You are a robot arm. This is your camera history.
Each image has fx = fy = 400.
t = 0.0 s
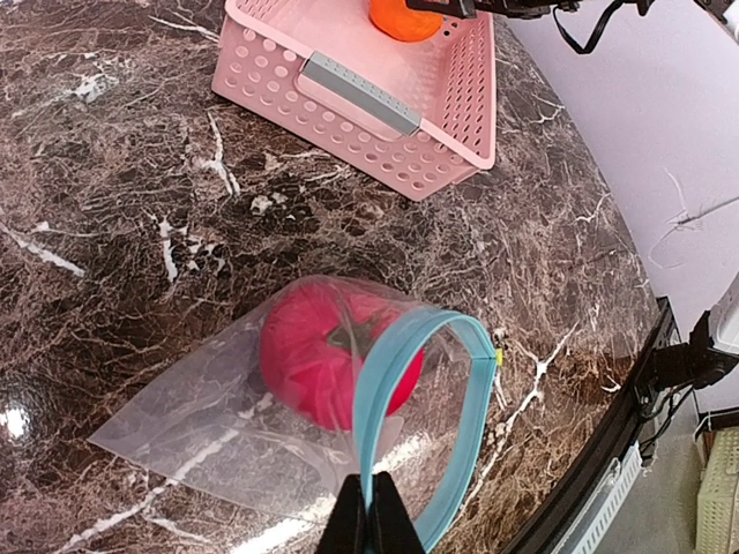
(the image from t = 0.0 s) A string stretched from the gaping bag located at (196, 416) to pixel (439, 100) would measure 36 cm.
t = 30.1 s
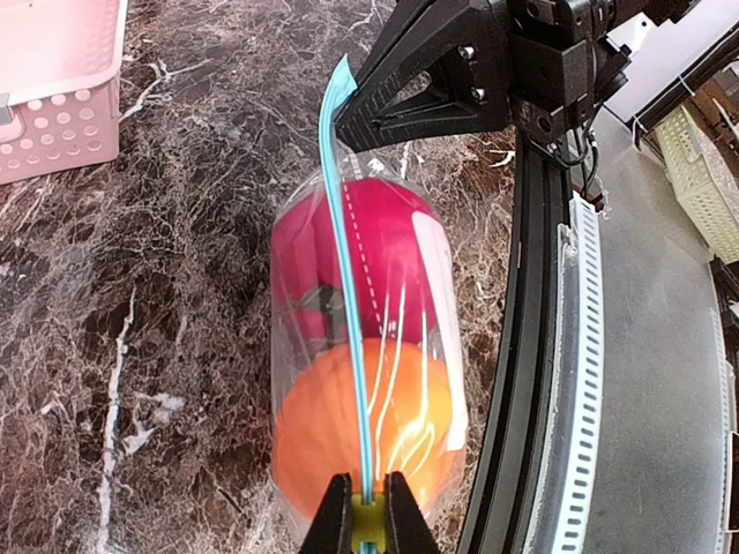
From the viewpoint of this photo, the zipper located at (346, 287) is 11 cm away.
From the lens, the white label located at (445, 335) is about 13 cm away.
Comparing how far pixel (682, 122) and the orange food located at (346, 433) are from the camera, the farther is pixel (682, 122).
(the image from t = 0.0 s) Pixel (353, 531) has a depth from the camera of 7 cm.
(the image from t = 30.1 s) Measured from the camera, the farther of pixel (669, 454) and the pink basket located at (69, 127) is pixel (669, 454).
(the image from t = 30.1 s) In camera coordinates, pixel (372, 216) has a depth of 14 cm.
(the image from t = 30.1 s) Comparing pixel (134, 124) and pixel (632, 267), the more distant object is pixel (632, 267).
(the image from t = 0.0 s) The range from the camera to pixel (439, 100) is 38 cm.
